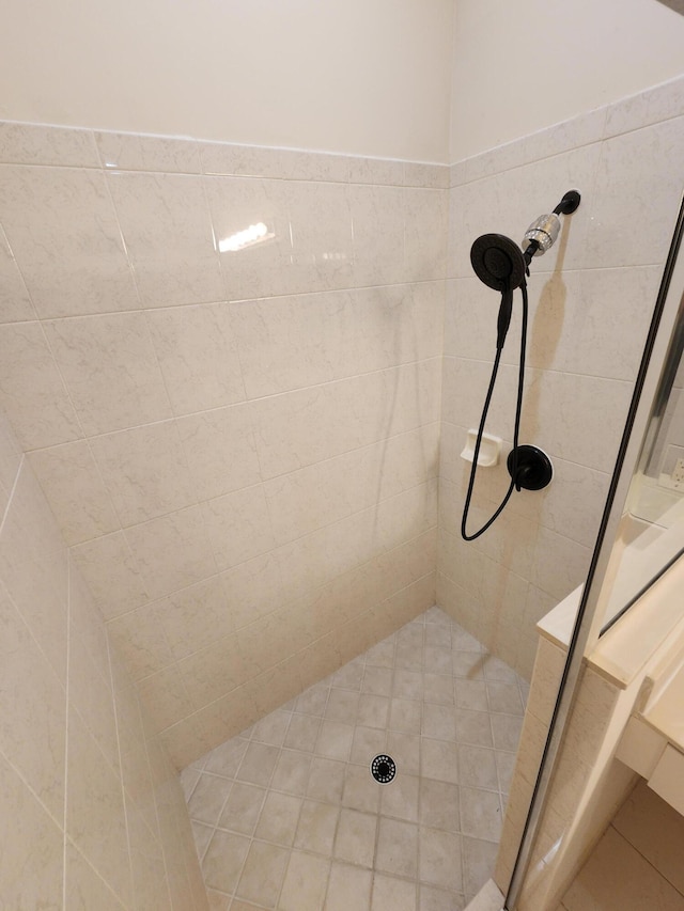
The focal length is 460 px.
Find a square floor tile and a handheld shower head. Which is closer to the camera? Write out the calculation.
Square floor tile: at (397, 848), depth ~ 118.5 cm
Handheld shower head: at (499, 273), depth ~ 100.4 cm
Compare the depths: 100.4 < 118.5
Closer to the camera: handheld shower head
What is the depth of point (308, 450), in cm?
126.2
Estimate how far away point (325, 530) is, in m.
1.40
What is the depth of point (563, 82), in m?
0.96
